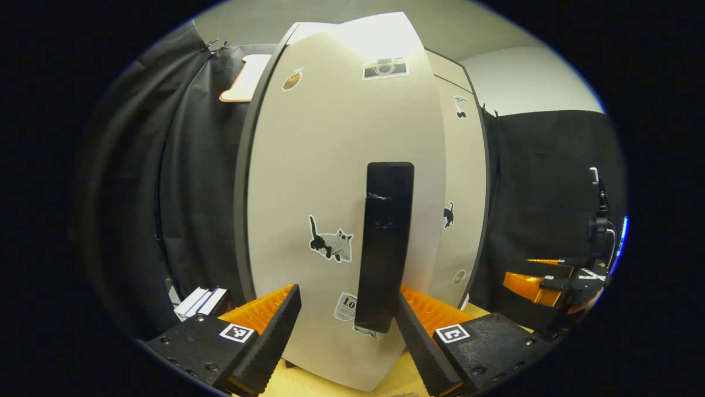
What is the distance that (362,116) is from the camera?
0.515 feet

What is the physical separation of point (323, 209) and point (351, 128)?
9.0 centimetres

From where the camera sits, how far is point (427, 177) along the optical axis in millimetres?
132

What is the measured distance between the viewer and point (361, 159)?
15.7 cm

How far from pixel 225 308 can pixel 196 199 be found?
1.331ft

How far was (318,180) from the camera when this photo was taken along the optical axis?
7.01 inches

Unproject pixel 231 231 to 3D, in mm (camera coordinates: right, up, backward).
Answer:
(-408, -123, -531)

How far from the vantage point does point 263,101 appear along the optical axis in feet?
0.766

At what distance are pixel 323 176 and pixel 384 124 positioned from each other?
0.079m

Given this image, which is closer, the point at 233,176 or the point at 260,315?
the point at 260,315

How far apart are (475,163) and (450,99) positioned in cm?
17.8

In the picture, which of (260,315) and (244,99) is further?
(244,99)

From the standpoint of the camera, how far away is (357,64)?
0.520 ft

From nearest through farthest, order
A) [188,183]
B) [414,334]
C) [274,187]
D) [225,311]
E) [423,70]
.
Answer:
1. [414,334]
2. [423,70]
3. [274,187]
4. [225,311]
5. [188,183]

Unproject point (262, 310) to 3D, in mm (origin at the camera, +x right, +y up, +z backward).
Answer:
(-56, -80, -90)

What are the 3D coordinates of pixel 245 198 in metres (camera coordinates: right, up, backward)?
(-0.148, 0.001, -0.232)

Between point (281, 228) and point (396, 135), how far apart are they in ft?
0.534

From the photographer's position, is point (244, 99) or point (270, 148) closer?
point (270, 148)

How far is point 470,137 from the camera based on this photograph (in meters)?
0.344

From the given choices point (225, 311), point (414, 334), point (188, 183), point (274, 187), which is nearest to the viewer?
point (414, 334)

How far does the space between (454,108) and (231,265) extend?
33.72 inches

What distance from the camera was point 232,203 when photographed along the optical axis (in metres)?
0.526

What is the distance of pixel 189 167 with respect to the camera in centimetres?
44.9
